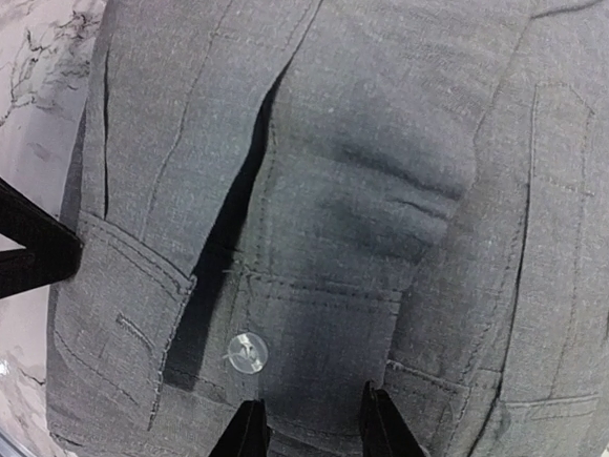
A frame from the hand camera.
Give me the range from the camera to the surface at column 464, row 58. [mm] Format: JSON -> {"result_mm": 98}
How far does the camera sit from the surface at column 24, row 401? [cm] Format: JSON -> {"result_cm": 15}
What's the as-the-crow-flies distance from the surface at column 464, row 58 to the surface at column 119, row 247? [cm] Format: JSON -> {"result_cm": 12}
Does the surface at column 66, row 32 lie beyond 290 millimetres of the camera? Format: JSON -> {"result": false}
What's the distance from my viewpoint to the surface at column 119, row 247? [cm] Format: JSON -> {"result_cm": 10}
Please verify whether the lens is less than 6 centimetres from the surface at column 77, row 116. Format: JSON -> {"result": false}
